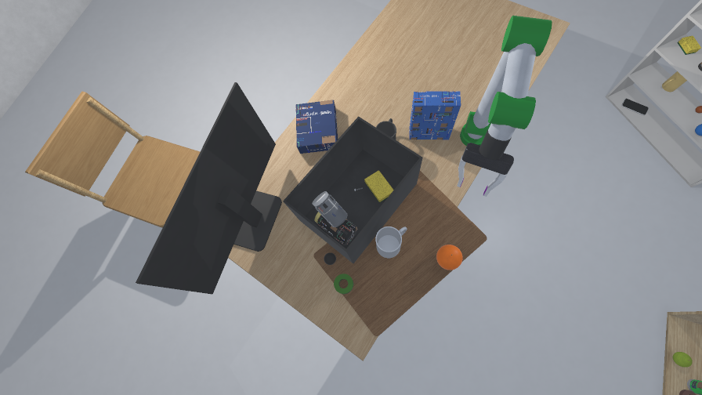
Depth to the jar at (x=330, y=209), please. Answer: ~107.8 centimetres
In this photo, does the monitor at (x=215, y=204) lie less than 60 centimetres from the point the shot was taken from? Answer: No
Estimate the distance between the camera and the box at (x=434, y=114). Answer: ~115.7 centimetres
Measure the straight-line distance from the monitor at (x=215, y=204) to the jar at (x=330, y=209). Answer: ~34.7 centimetres
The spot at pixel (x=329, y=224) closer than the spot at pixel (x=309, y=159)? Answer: Yes
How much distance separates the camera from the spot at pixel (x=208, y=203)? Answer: ~96.3 centimetres
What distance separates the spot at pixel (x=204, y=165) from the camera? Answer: ~90.4 centimetres
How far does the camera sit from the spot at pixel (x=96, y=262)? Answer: ~213.6 centimetres
